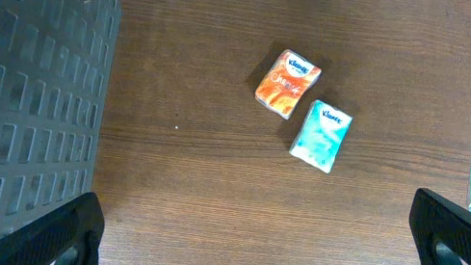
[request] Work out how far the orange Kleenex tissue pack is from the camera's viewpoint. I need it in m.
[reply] roughly 0.400 m
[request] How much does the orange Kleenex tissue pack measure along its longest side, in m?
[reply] roughly 0.079 m
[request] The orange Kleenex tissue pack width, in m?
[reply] roughly 0.050 m
